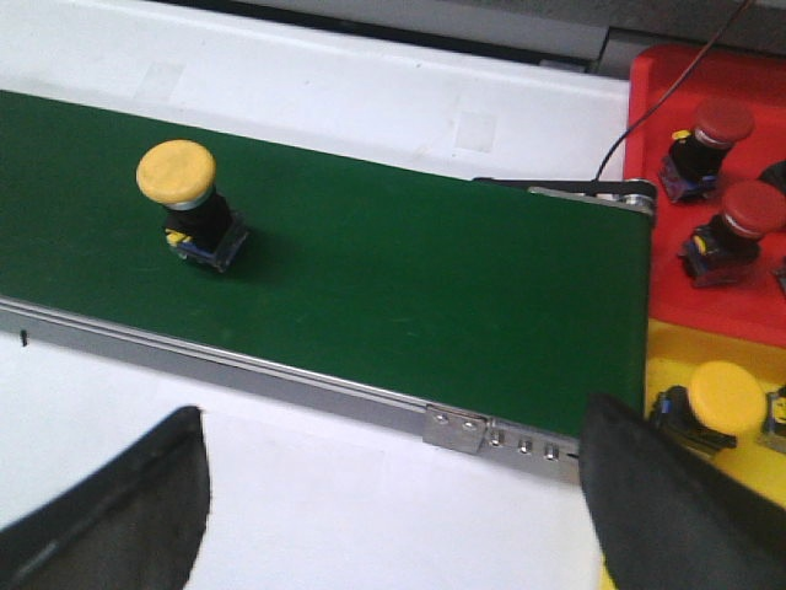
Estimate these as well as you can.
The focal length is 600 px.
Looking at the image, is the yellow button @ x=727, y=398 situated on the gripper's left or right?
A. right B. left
A. right

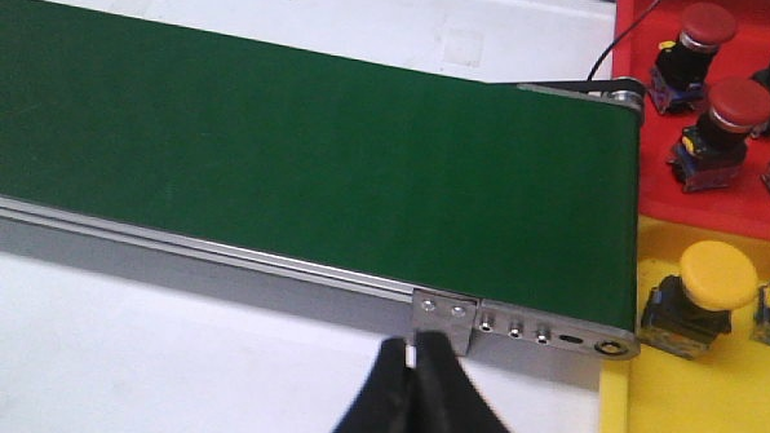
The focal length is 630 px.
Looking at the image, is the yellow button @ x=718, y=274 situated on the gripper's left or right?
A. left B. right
B. right

